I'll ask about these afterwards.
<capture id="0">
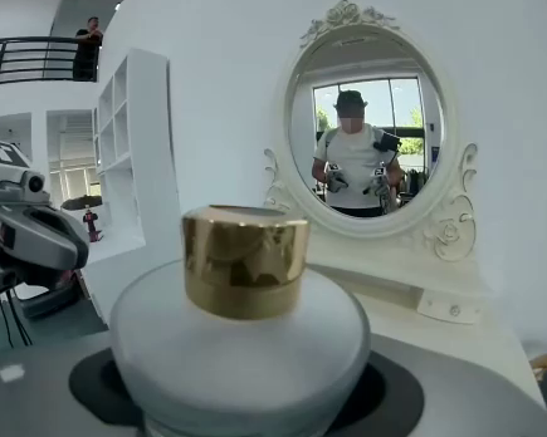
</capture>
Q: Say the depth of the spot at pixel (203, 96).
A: About 857 millimeters
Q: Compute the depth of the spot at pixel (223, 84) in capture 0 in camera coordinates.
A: About 774 millimeters
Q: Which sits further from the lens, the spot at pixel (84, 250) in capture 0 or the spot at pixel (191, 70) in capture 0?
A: The spot at pixel (191, 70) in capture 0
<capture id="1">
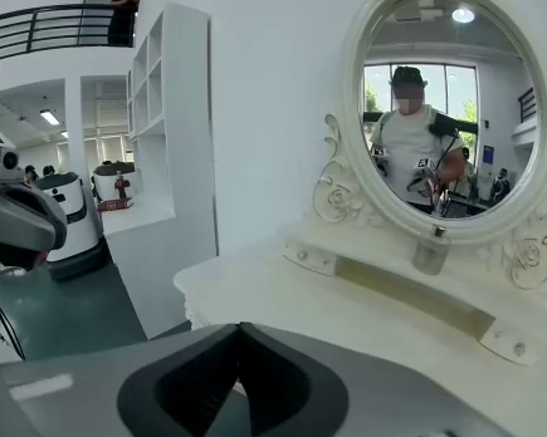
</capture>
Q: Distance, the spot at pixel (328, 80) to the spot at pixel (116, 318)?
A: About 1839 millimeters
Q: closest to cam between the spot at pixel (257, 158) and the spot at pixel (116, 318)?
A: The spot at pixel (257, 158)
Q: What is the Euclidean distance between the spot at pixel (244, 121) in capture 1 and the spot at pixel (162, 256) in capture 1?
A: About 830 millimeters
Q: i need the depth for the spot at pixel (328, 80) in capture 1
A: About 526 millimeters
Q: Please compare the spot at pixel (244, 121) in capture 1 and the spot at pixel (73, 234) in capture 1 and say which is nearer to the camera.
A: The spot at pixel (244, 121) in capture 1
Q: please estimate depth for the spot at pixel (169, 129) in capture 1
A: About 842 millimeters
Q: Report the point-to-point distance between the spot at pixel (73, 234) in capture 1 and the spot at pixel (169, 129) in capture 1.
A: About 1724 millimeters
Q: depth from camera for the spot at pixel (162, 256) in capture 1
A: About 933 millimeters
